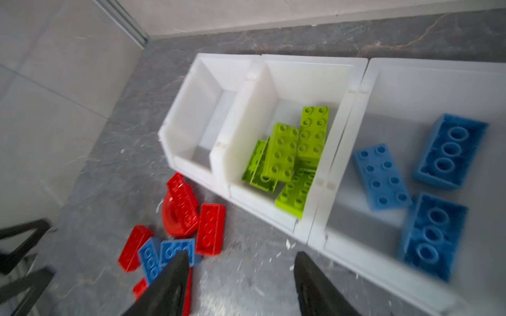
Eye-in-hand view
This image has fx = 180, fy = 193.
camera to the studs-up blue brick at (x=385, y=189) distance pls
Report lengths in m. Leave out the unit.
0.179
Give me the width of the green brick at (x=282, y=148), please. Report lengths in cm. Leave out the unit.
3.4
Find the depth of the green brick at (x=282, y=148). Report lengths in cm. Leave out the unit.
21.2
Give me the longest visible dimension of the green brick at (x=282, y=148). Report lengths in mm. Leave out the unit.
63
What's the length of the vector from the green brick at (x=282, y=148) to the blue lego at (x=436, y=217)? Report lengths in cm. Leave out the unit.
15.2
